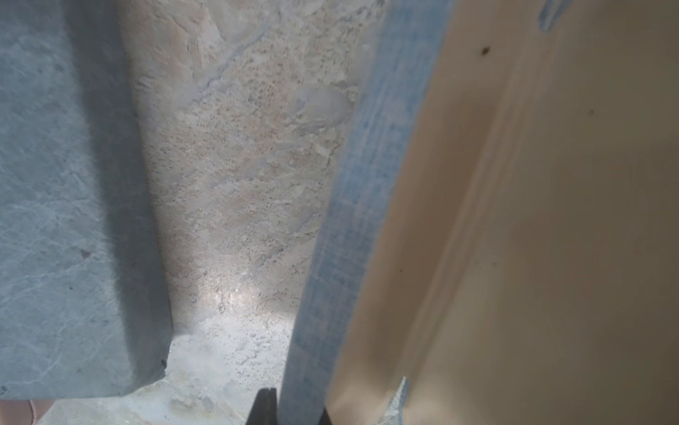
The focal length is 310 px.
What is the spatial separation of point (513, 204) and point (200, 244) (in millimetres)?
128

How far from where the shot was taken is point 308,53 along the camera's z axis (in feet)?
0.387

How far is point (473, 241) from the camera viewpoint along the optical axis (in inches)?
5.28

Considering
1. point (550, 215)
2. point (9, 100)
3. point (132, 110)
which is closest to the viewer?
point (9, 100)

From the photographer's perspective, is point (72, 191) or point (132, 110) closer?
point (72, 191)

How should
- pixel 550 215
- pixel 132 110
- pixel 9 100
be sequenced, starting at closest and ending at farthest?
pixel 9 100, pixel 132 110, pixel 550 215

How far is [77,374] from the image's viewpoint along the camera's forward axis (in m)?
0.101

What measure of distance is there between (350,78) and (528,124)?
0.066 meters

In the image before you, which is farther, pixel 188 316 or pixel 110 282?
pixel 188 316

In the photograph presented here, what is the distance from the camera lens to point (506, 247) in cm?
13.5

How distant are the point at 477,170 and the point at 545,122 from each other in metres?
0.027

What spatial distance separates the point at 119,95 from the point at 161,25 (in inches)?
1.22

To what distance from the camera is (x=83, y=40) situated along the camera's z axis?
0.085 m

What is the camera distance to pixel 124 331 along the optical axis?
99 millimetres

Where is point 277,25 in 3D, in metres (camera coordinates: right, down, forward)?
(-0.024, -0.066, 0.115)

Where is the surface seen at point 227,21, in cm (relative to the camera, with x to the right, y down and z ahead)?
(-4.3, -6.8, 11.4)

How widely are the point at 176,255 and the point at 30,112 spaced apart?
0.071 meters

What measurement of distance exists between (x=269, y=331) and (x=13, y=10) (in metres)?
0.136

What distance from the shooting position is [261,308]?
0.448 feet

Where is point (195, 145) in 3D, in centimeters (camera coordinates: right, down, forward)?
(-6.0, -2.6, 12.1)

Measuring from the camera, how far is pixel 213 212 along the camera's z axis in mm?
127

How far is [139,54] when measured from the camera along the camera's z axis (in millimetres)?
113

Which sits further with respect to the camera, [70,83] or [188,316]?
[188,316]
